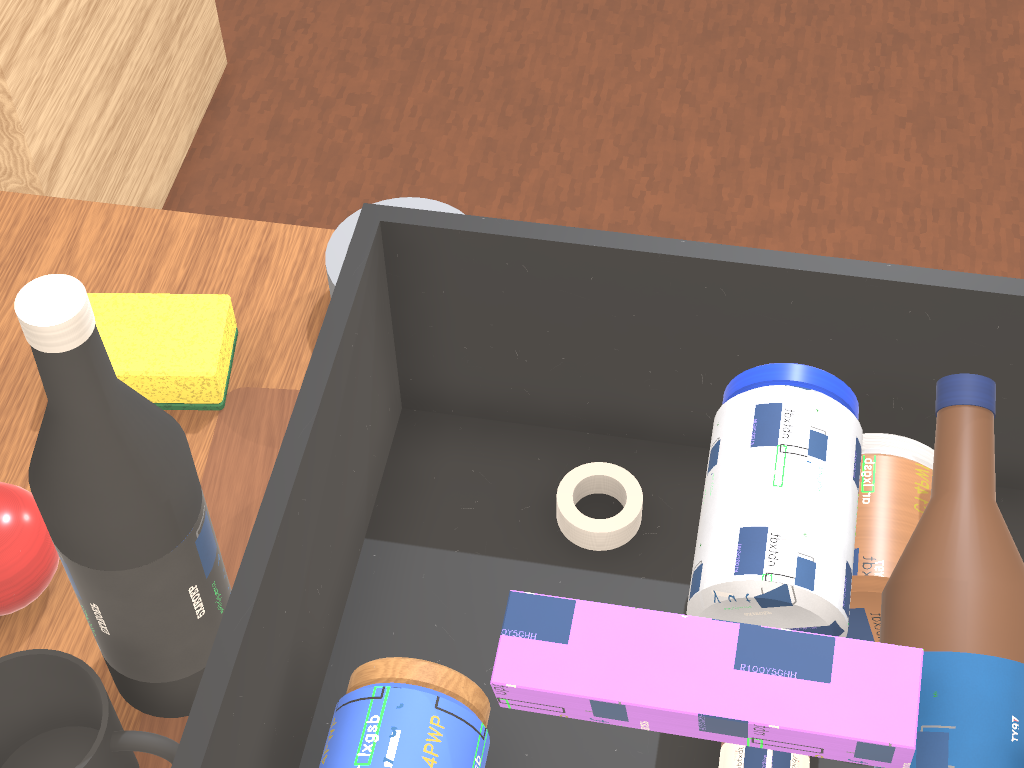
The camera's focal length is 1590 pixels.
the roll of tape at column 602, row 483, width
A rough figure will do.

50 millimeters

